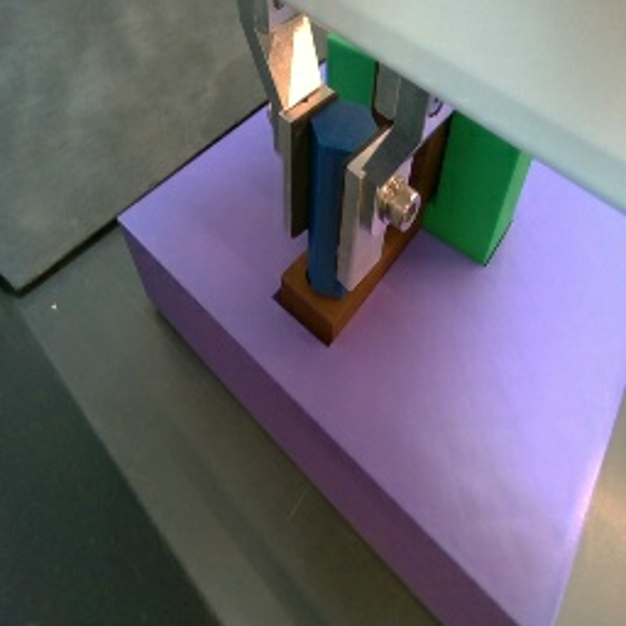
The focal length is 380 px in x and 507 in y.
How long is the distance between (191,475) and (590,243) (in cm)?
21.5

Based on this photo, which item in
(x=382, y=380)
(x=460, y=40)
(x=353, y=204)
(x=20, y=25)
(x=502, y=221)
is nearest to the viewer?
(x=460, y=40)

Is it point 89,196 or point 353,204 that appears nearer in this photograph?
point 353,204

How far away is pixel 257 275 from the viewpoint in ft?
0.605

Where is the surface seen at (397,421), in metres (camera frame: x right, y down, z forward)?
(0.034, 0.030, 0.144)

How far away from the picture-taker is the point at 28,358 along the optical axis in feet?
0.767

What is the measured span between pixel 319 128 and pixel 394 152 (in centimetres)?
3.0

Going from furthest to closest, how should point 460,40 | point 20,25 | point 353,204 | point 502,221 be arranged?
point 20,25, point 502,221, point 353,204, point 460,40

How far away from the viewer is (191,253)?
19.4cm

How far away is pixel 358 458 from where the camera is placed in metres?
0.137

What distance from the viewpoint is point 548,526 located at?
123 mm

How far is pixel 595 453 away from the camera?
13.4 centimetres

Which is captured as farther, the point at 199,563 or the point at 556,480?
the point at 199,563

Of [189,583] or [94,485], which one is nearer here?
[189,583]

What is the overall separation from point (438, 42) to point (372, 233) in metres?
0.064

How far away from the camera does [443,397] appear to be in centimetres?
14.8

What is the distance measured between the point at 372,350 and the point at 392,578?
75 millimetres

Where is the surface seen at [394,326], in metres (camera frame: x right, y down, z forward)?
(0.039, 0.003, 0.166)

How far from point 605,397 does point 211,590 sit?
0.559 feet

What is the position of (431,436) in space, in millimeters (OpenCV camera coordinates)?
(46, 33, 140)

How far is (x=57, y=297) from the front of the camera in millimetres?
259

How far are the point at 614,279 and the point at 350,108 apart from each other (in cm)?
13.7

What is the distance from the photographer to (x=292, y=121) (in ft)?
0.418
